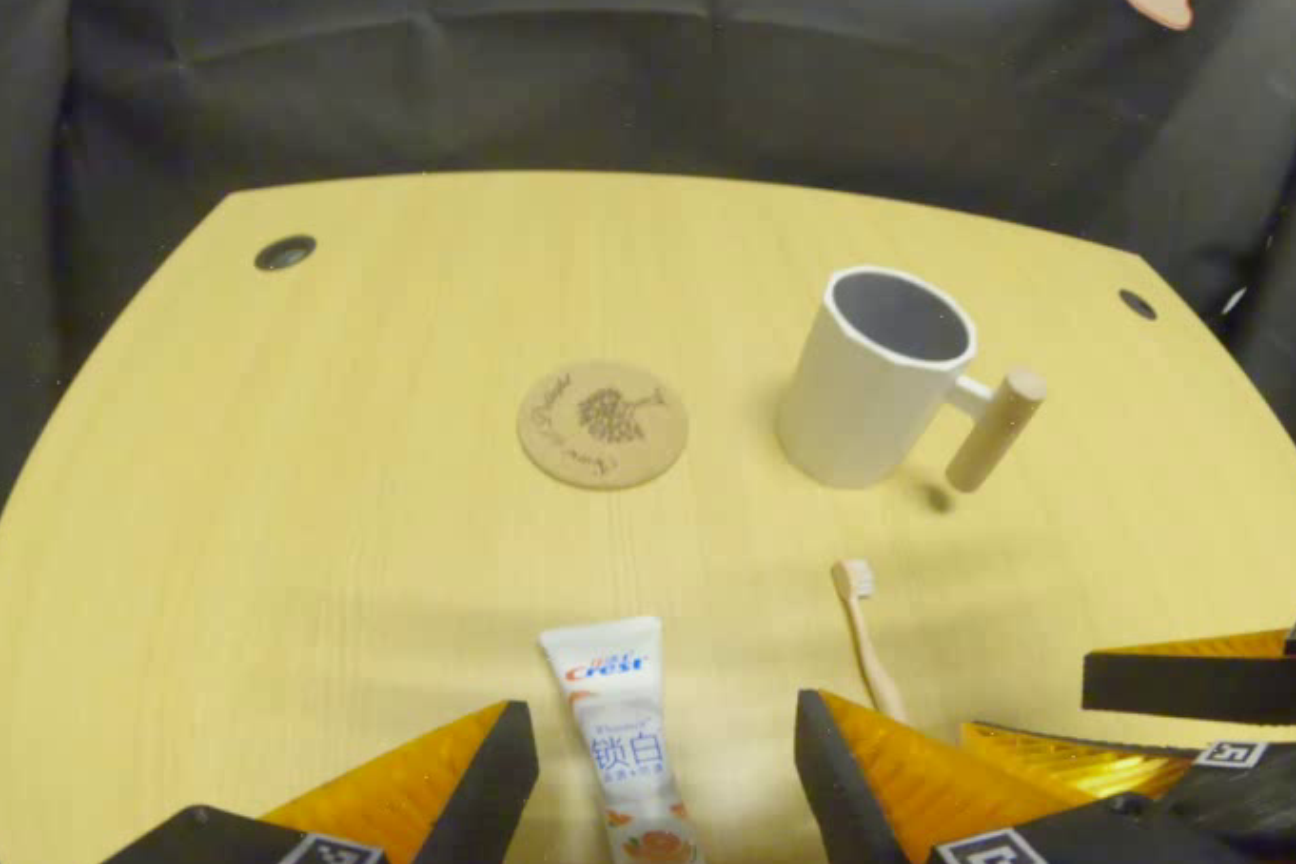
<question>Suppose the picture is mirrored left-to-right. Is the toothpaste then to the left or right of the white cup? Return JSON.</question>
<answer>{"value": "right"}</answer>
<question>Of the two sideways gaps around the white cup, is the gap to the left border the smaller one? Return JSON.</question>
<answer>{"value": "no"}</answer>
